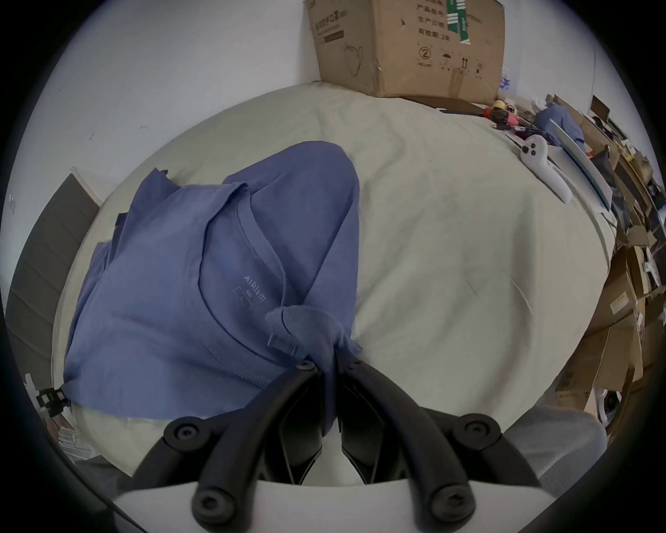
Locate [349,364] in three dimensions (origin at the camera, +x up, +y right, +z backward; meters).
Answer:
(-0.045, 0.007, -0.084)

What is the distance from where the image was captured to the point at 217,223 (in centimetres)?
17.3

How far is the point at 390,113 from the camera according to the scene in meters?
0.291

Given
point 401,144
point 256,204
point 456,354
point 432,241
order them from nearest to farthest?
point 456,354 < point 432,241 < point 256,204 < point 401,144

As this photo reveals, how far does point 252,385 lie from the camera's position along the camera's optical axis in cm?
10.8

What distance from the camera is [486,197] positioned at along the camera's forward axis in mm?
161

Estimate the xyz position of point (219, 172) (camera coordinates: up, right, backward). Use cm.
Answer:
(14.4, -17.3, -24.7)

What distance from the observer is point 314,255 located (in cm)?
14.7

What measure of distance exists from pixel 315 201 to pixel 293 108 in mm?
401

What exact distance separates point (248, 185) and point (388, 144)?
184mm

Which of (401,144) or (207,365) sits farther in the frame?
(401,144)

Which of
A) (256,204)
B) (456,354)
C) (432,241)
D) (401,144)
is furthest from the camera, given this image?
(401,144)

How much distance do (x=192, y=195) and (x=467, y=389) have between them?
0.339 metres

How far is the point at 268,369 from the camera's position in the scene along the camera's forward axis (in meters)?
0.113

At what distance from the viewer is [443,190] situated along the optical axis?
0.170 meters

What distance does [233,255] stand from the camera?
0.152 meters

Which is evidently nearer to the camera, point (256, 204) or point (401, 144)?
point (256, 204)

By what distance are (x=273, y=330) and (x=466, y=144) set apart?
1.143 feet

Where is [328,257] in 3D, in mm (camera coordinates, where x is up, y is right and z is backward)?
(7, -3, -141)

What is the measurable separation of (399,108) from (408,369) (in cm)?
45.2

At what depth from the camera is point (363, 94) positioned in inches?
15.91

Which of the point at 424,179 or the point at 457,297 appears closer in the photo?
the point at 457,297

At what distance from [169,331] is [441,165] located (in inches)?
13.03
